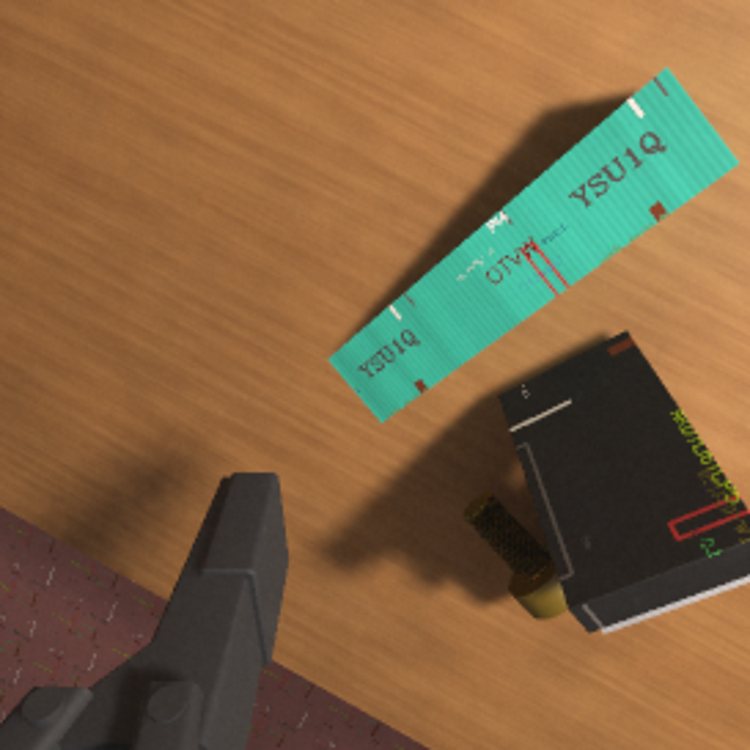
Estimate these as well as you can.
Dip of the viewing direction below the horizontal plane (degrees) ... 71 deg
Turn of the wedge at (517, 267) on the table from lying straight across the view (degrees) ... 41 deg
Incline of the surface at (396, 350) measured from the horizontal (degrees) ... 12 deg
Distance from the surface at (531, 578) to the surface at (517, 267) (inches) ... 6 in
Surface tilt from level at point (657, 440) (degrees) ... 63 deg
